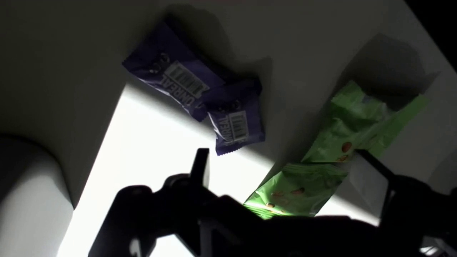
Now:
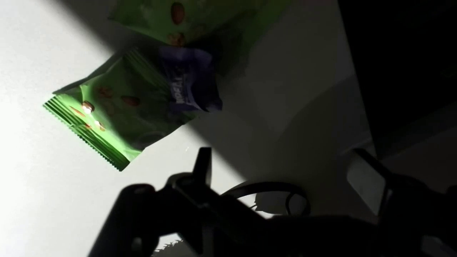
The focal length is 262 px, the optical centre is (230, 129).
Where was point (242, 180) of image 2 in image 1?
hidden
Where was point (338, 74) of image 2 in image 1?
out of view
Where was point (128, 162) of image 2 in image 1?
hidden
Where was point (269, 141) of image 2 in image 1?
hidden
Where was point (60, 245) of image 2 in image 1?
out of view
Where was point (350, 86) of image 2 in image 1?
out of view
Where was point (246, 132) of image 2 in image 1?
hidden
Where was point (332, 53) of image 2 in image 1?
out of view
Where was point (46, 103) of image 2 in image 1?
hidden
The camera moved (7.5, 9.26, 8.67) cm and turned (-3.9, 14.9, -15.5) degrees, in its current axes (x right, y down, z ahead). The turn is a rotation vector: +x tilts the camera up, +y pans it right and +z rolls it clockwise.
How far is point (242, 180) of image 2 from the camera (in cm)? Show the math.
Same point in image 1: hidden, so can't triangulate
Estimated depth: about 36.2 cm
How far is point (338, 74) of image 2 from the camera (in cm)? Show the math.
Same point in image 1: out of view, so can't triangulate
Estimated depth: about 26.6 cm
